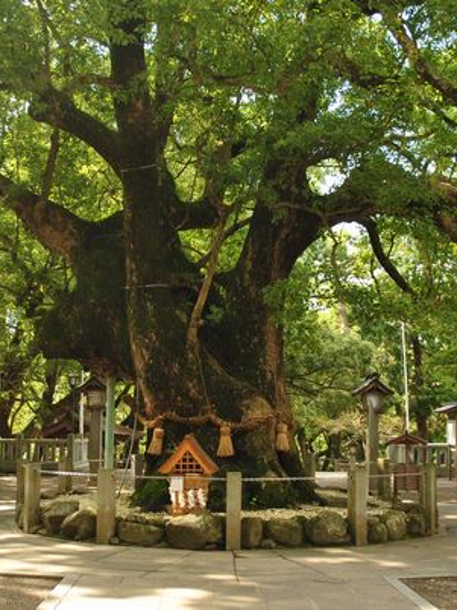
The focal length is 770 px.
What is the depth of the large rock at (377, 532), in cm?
1060.2
